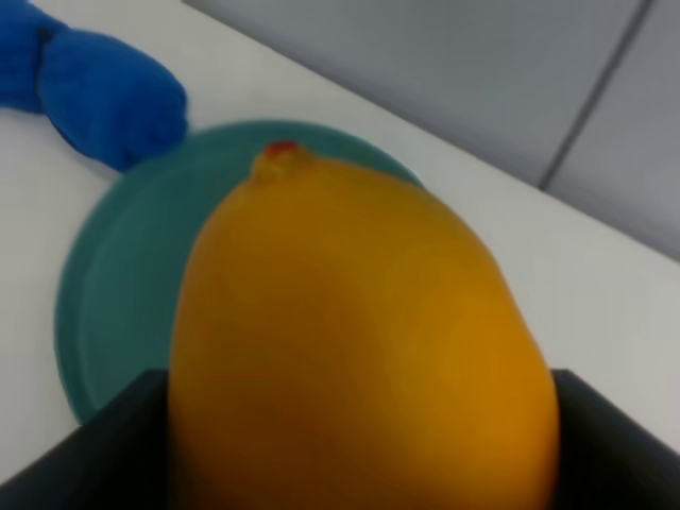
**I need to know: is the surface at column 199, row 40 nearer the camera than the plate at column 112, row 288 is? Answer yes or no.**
No.

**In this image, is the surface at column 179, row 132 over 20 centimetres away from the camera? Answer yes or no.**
Yes.

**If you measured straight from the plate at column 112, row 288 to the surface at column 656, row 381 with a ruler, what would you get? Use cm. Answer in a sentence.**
From the plate at column 112, row 288 to the surface at column 656, row 381 it is 30.4 centimetres.

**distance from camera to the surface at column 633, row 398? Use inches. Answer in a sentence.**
The distance from the camera to the surface at column 633, row 398 is 13.9 inches.

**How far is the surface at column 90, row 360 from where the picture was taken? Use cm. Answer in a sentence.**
The distance between the lens and the surface at column 90, row 360 is 33.8 centimetres.

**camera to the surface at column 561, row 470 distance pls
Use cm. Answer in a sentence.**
The camera is separated from the surface at column 561, row 470 by 10.9 centimetres.

